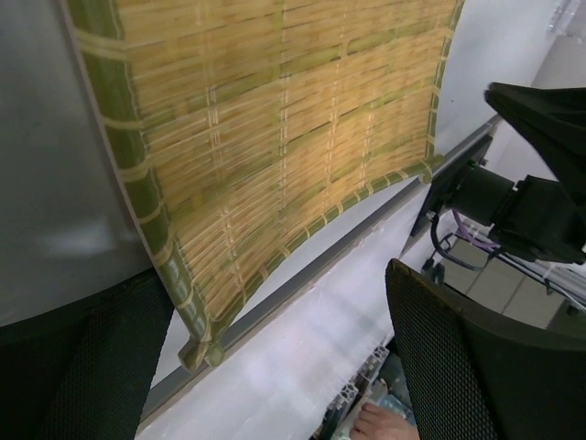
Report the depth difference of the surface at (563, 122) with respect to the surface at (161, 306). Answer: Roughly 0.059 m.
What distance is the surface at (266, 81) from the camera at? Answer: Roughly 0.128 m.
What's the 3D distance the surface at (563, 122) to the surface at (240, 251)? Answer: Roughly 0.182 m.
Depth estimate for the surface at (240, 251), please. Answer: Roughly 0.162 m.
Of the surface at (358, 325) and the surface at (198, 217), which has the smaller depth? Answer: The surface at (198, 217).
